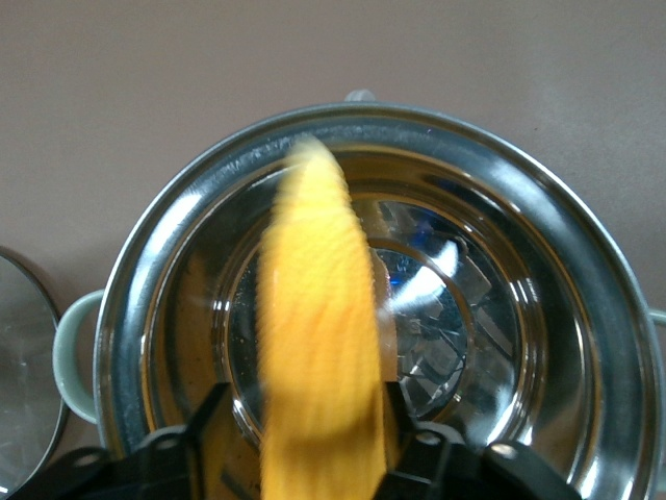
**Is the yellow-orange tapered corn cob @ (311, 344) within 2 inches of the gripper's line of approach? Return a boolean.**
true

